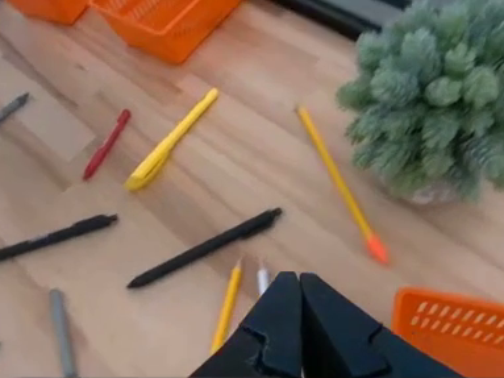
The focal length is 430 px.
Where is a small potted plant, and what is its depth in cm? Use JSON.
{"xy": [453, 94], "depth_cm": 24.9}
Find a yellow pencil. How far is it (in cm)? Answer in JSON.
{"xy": [377, 248], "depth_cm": 34.0}
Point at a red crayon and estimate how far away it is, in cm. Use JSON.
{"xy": [104, 148], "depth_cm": 42.7}
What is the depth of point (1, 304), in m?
0.369
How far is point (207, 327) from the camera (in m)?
0.336
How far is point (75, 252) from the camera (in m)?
0.383
